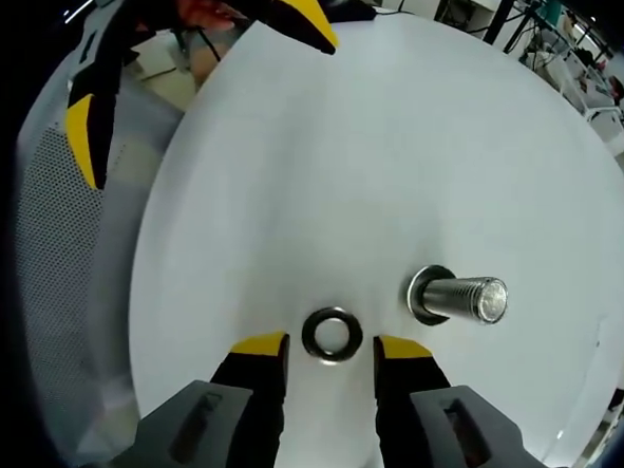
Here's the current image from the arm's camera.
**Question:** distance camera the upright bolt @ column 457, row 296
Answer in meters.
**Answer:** Roughly 0.075 m.

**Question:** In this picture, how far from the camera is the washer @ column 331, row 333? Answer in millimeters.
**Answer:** It's about 124 mm away.

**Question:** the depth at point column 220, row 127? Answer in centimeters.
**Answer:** I'd estimate 16.3 cm.

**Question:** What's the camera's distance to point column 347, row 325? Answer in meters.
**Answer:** The depth is 0.124 m.

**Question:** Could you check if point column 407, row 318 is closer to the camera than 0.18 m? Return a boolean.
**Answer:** True

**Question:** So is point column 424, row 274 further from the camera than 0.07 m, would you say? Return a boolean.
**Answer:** True

